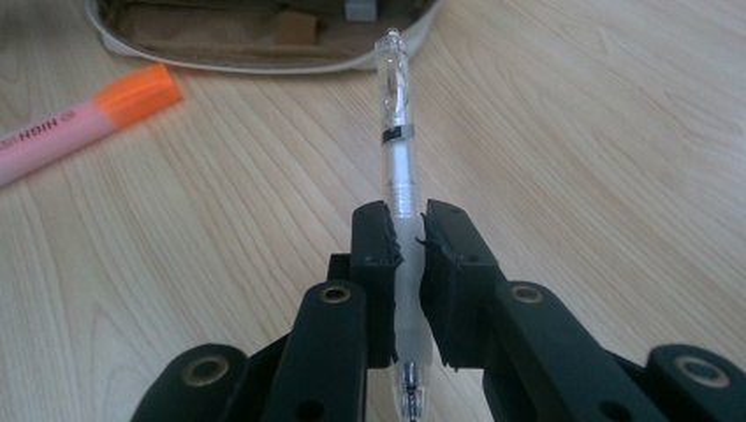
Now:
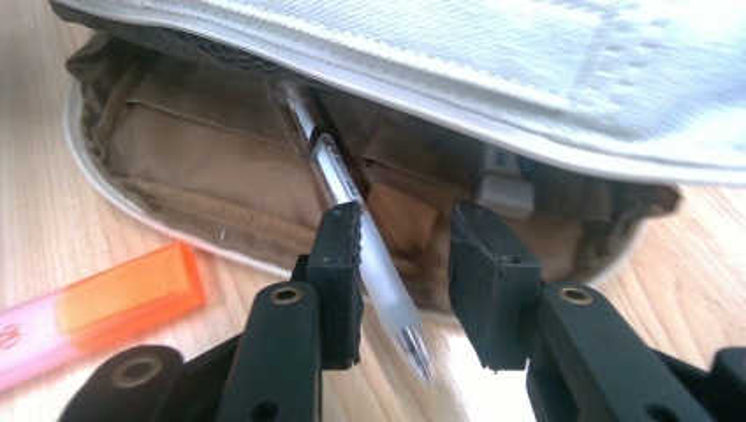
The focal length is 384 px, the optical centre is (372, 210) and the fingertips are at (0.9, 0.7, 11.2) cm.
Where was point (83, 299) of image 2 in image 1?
[111, 96]
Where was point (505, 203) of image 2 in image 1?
[359, 7]
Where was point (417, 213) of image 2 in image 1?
[306, 22]
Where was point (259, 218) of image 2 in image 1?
[216, 46]
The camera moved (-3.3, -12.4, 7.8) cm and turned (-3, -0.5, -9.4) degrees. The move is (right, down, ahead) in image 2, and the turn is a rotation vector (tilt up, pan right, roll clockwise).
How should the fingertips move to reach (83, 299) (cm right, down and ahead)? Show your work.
Match in image 1: (111, 96)
Lens distortion: small
Corrected for the turn = (111, 96) rotated by (3, 0.5, 9.4) degrees = (135, 33)
Disparity in y = 33 - 299 = -266 px
Pixels from centre = 33 - 210 = -177 px
Depth = (focal length × move down - pixels from centre × move ahead) / disparity = (384 × (-12.4) - (-177) × 7.8) / (-266) = (-4761.6 - (-1380.6)) / (-266) = -3381 / (-266) = 12.7 cm
Right of the camera ≈ -9.7 cm
Down from the camera ≈ 3.0 cm
Offset = (right, down, depth) - fingertips = (-9.7, 3.0, 12.7) - (0.9, 0.7, 11.2) = (-10.6, 2.3, 1.5) cm
Between the fingers? no
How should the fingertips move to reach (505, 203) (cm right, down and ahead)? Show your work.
Match in image 1: (359, 7)
Lens distortion: small
Corrected for the turn = (359, 7) rotated by (3, 0.5, 9.4) degrees = (398, -19)
Disparity in y = -19 - 203 = -222 px
Pixels from centre = -19 - 210 = -229 px
Depth = (focal length × move down - pixels from centre × move ahead) / disparity = (384 × (-12.4) - (-229) × 7.8) / (-222) = (-4761.6 - (-1786.2)) / (-222) = -2975.4 / (-222) = 13.4 cm
Right of the camera = (x - centre x) × depth / focal length = (505 - 372) × 13.4 / 384 = 4.6 cm
Down from the camera = (y - centre y) × depth / focal length = (203 - 210) × 13.4 / 384 = -0.2 cm
Offset = (right, down, depth) - fingertips = (4.6, -0.2, 13.4) - (0.9, 0.7, 11.2) = (3.7, -0.9, 2.2) cm
Between the fingers? no
